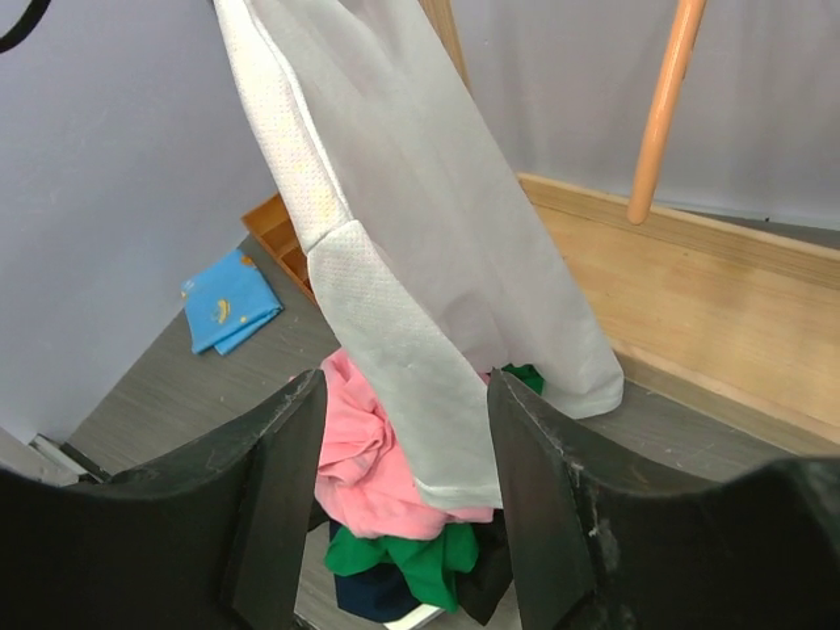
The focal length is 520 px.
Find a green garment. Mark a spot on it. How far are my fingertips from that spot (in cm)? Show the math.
Where the fingertips would meet: pixel (405, 382), depth: about 14.9 cm
Green garment: pixel (427, 563), depth: about 43.5 cm
Ahead = object depth - fingertip depth = 43.5 - 14.9 = 28.6 cm
Right of the fingertips: about 1.4 cm
Down from the fingertips: about 18.8 cm
Distance = sqrt(ahead^2 + right^2 + down^2) = sqrt(28.6^2 + 1.4^2 + 18.8^2) = 34.3 cm
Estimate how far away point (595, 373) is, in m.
0.512
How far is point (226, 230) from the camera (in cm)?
103.7
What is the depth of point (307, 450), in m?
0.124
